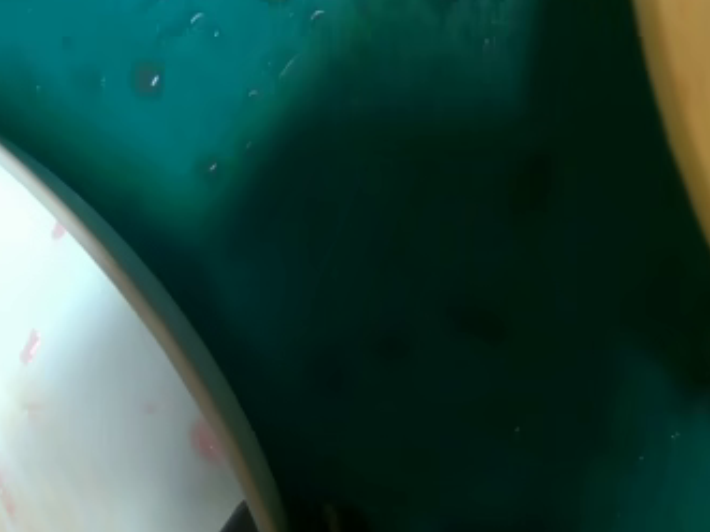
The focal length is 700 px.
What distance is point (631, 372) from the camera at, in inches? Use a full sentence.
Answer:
The distance from the camera to point (631, 372) is 3.3 inches.
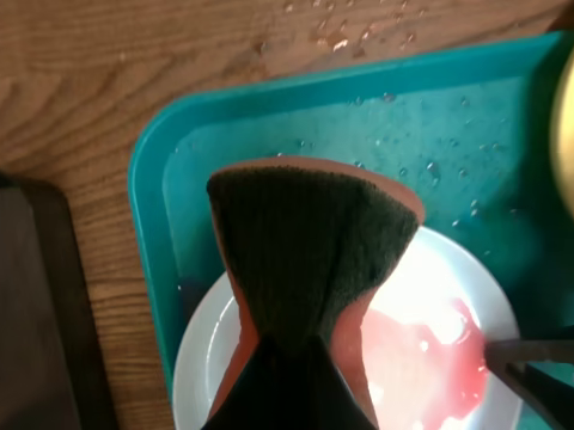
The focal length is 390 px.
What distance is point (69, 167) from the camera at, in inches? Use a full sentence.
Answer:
The distance from the camera to point (69, 167) is 8.9 inches.
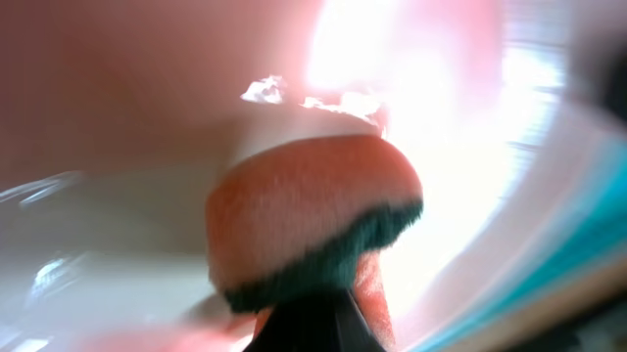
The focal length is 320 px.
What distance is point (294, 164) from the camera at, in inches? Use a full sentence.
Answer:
The distance from the camera to point (294, 164) is 3.2 inches.
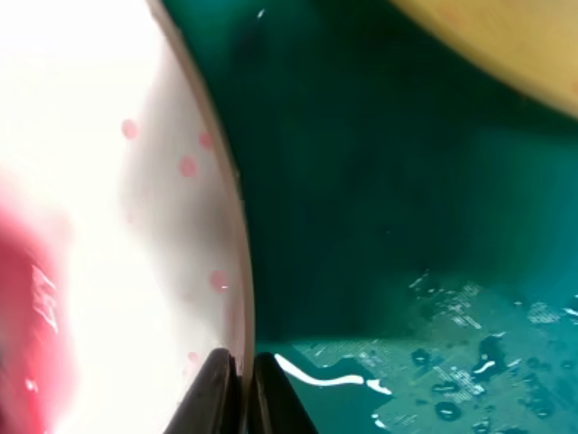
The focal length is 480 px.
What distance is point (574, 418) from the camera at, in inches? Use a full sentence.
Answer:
The distance from the camera to point (574, 418) is 3.9 inches.
